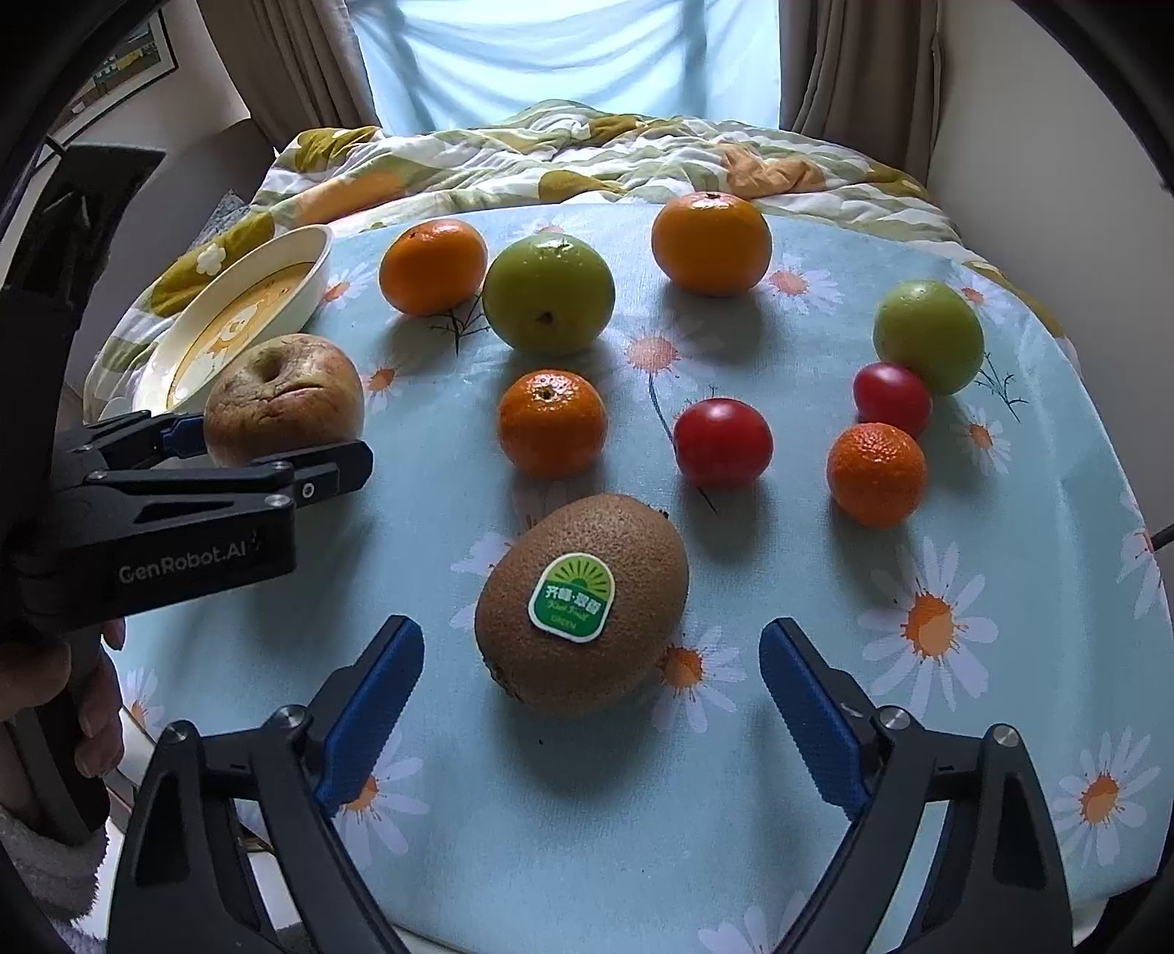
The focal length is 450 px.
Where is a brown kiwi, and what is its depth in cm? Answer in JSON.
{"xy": [580, 602], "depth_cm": 10.2}
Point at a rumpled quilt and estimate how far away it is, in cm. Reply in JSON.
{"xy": [587, 155], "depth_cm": 75.8}
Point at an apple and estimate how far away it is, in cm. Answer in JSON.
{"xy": [282, 397], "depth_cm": 12.5}
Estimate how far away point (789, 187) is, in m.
0.596
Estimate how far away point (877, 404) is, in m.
0.143
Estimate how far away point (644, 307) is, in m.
0.201
